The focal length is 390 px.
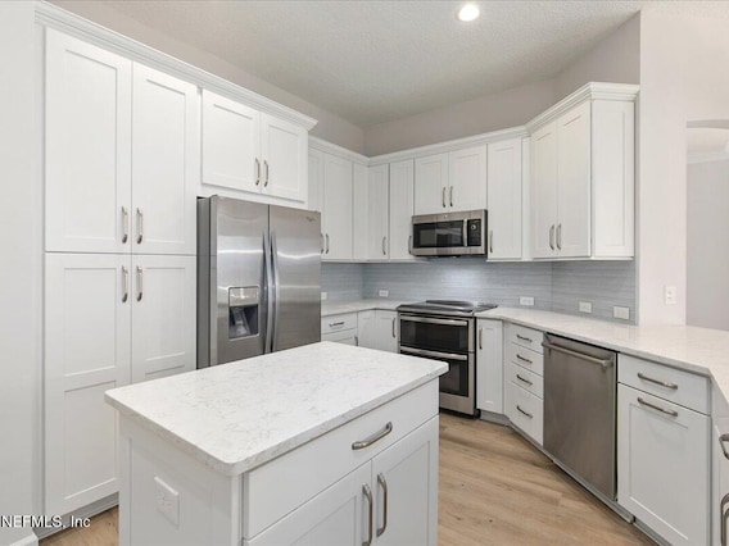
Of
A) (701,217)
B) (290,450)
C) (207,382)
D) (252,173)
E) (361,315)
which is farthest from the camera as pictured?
(701,217)

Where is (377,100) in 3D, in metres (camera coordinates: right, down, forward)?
(0.14, -1.78, 4.06)

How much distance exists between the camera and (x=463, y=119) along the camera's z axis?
415 cm

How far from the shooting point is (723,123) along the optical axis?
8.87 feet

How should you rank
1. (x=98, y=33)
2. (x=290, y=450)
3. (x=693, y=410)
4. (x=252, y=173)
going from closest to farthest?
1. (x=290, y=450)
2. (x=693, y=410)
3. (x=98, y=33)
4. (x=252, y=173)

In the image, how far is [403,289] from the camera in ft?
14.9

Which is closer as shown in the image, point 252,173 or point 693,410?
point 693,410

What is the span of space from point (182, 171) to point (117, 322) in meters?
0.96

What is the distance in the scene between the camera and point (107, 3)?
256 centimetres

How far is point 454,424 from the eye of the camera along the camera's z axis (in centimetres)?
334

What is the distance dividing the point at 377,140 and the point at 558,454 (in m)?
3.76

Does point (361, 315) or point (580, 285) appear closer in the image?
point (580, 285)

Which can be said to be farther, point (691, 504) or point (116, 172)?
point (116, 172)

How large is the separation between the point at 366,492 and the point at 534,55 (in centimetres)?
345

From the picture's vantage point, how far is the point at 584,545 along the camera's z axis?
6.20 ft

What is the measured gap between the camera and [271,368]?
1.51 metres

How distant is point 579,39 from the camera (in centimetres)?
297

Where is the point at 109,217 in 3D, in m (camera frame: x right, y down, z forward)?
(-1.34, -0.29, 2.05)

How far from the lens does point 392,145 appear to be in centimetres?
468

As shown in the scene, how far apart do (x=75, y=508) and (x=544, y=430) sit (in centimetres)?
278

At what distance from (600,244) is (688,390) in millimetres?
1225

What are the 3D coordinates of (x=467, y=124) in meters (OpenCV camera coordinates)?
(1.08, -1.55, 4.12)

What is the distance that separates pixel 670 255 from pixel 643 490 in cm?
153
